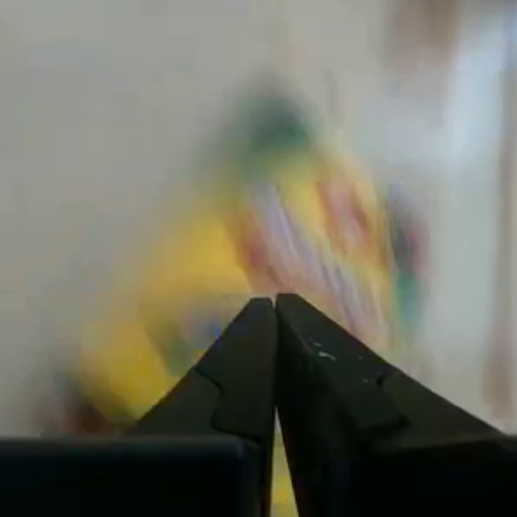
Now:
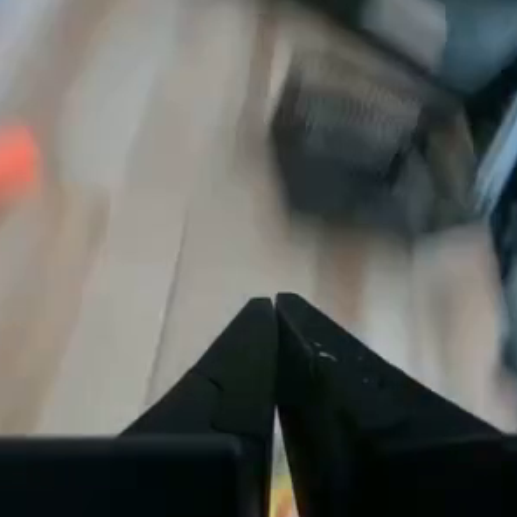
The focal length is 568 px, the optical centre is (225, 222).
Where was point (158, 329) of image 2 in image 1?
out of view
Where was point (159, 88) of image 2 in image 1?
out of view
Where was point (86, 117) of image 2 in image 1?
out of view
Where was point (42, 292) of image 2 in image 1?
out of view
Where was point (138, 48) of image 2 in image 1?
out of view
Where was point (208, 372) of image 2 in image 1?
on the gripper
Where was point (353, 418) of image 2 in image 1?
on the gripper
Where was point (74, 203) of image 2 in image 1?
out of view
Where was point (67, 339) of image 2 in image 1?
out of view
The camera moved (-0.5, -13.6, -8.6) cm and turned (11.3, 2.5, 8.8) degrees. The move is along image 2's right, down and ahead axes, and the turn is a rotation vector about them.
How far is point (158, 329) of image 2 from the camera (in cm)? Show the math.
Match in image 1: out of view, so can't triangulate
Depth by eye ~ 29.7 cm
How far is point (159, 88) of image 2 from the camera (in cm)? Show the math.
Match in image 1: out of view, so can't triangulate
Depth by eye ~ 40.9 cm
